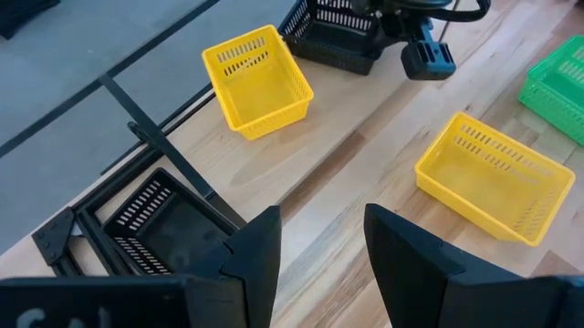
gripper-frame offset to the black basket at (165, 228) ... Left by 0.201 m, down by 0.177 m and forward by 0.278 m
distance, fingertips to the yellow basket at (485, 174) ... 0.403 m
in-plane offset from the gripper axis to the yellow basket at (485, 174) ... Right by 0.260 m and down by 0.097 m
